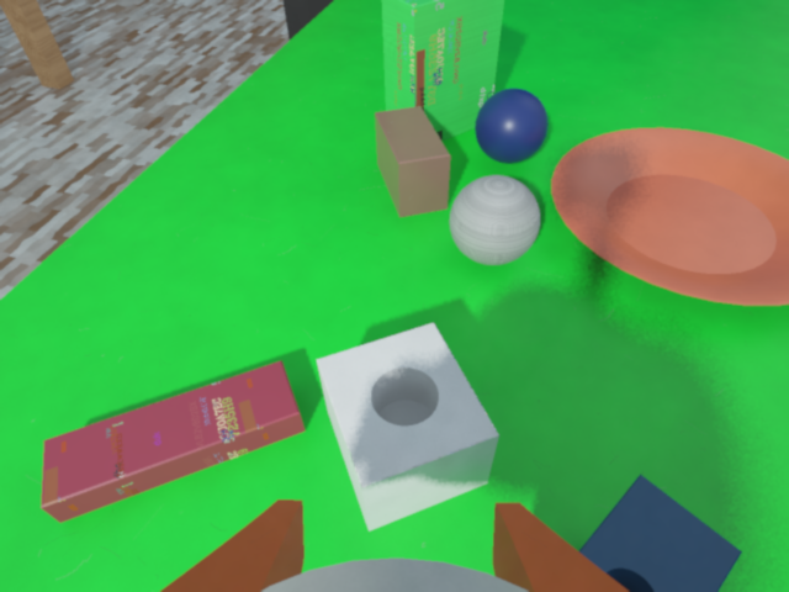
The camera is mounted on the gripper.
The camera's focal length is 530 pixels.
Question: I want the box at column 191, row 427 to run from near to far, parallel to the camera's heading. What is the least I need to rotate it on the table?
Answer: 69 degrees

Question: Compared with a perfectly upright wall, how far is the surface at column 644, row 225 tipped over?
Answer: 90 degrees

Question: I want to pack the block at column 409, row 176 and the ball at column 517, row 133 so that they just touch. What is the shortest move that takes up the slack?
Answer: 0.041 meters

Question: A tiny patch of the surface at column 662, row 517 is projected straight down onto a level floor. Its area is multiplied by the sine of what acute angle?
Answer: 90 degrees

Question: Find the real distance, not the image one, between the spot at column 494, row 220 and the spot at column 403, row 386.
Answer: 0.119 meters

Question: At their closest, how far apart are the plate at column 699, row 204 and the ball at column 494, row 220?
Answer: 0.021 meters

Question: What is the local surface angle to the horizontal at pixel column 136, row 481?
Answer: 90 degrees

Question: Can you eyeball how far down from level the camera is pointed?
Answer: 47 degrees

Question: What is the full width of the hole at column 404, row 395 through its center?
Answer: 0.030 meters

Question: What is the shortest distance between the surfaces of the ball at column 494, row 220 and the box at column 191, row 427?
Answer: 0.131 meters

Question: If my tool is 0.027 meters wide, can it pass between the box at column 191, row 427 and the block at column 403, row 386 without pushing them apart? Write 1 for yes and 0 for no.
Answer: 0

